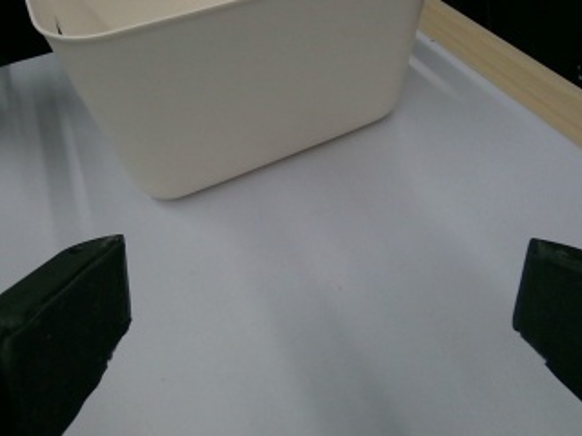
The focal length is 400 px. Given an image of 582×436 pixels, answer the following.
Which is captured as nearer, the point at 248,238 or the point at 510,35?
the point at 248,238

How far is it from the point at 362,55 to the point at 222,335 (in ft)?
0.708

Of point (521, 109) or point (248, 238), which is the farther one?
point (521, 109)

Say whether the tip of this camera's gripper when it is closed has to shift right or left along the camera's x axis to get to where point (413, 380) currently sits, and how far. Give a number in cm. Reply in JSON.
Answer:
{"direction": "right", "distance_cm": 6.6}

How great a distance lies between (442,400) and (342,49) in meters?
0.228

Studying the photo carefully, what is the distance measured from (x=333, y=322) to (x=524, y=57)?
40.3cm

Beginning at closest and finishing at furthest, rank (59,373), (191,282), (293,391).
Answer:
(59,373) < (293,391) < (191,282)

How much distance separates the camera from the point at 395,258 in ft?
0.926

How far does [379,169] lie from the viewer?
1.088 ft

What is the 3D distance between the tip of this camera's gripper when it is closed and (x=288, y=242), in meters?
0.181

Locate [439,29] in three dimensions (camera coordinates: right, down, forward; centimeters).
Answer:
(18.3, -23.2, 49.0)

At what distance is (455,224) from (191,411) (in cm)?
22.2

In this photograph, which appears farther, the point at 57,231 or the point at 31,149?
the point at 31,149

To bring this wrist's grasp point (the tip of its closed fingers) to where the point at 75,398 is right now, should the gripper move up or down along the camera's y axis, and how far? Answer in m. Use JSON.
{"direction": "down", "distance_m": 0.025}

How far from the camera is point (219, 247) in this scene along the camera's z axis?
0.293 m

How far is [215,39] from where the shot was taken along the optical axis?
219mm

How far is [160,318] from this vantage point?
0.261 m

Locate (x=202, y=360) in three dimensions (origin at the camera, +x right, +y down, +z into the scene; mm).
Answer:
(-55, 89, 244)

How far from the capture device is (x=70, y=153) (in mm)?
358

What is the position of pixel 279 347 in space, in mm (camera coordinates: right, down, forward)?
(-8, 81, 247)

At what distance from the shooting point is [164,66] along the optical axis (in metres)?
0.218

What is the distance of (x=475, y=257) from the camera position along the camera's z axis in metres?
0.281

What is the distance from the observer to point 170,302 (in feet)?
0.880

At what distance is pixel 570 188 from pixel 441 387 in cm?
19.9

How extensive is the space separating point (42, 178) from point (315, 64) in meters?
0.256

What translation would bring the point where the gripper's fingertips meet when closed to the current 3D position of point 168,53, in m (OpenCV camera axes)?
(-0.073, -0.096, 0.100)

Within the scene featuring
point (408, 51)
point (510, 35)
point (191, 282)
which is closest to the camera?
point (191, 282)
